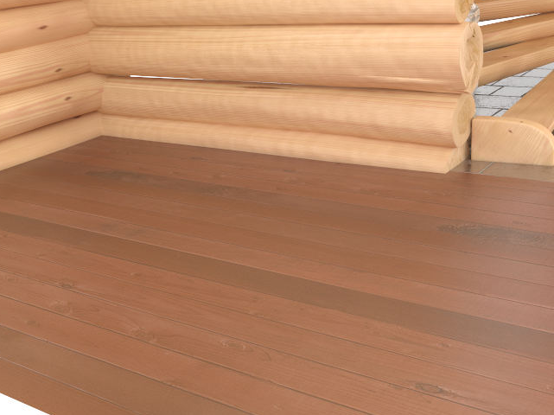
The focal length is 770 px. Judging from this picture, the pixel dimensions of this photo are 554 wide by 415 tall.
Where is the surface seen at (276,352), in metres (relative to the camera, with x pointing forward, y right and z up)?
(2.92, 0.00, -0.56)

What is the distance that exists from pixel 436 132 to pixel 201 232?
163 centimetres

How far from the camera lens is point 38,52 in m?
5.87

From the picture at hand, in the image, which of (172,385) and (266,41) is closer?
(172,385)

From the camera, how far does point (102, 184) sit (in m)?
5.13

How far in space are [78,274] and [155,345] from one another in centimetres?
90

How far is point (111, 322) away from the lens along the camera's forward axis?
10.7 feet

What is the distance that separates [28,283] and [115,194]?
130 cm

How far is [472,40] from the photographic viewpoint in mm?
4699

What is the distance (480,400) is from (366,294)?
2.89 feet

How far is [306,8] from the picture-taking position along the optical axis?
503 cm

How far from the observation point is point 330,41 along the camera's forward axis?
499 cm

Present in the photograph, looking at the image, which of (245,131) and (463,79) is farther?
(245,131)

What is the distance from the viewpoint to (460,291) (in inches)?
129

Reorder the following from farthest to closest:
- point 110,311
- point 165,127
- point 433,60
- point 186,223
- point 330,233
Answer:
point 165,127
point 433,60
point 186,223
point 330,233
point 110,311

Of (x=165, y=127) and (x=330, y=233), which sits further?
(x=165, y=127)

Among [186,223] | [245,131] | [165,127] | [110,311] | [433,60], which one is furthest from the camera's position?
[165,127]

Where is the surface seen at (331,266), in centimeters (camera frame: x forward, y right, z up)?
(362, 26, -28)

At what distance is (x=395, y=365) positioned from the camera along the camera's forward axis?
2.78m

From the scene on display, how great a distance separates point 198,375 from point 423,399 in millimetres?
819

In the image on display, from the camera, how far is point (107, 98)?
20.9ft

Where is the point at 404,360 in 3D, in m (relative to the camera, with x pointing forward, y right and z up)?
(2.81, 0.47, -0.56)

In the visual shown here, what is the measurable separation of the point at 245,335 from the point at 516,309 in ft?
3.60
